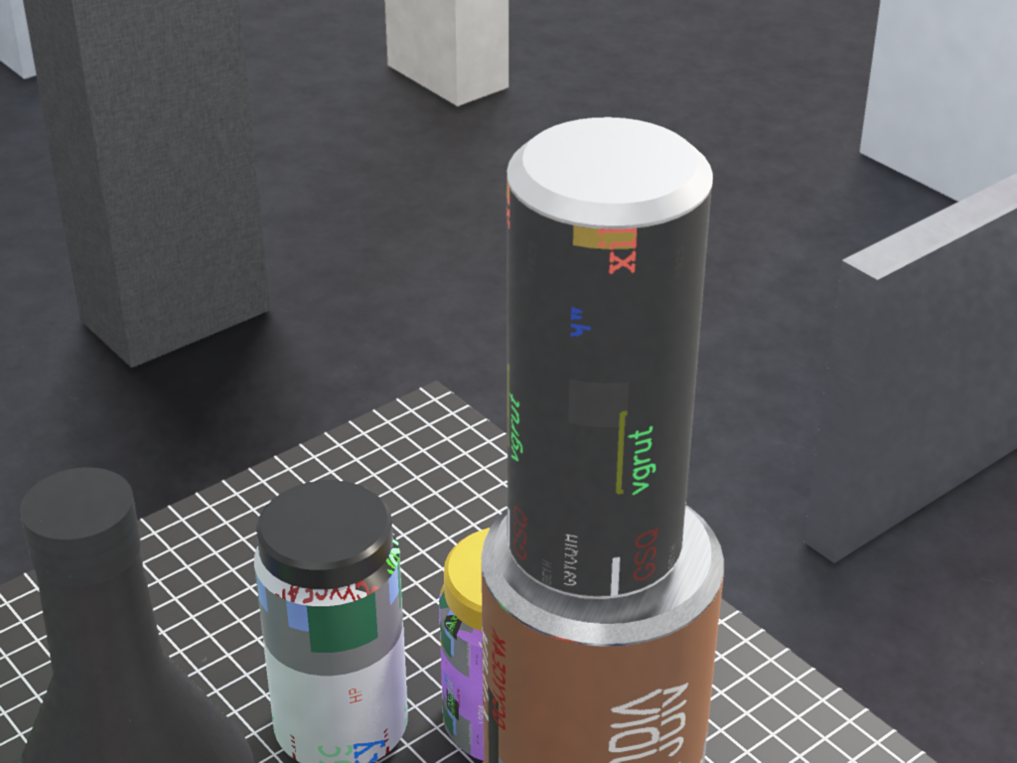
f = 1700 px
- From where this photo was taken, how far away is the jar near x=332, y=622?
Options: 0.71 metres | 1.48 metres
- 0.71 metres
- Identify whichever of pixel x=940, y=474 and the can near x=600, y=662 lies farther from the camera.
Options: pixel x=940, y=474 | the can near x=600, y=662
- pixel x=940, y=474
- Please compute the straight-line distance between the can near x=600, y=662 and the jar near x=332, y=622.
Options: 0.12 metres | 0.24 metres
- 0.24 metres
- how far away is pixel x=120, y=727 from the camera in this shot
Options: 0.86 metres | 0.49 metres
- 0.49 metres
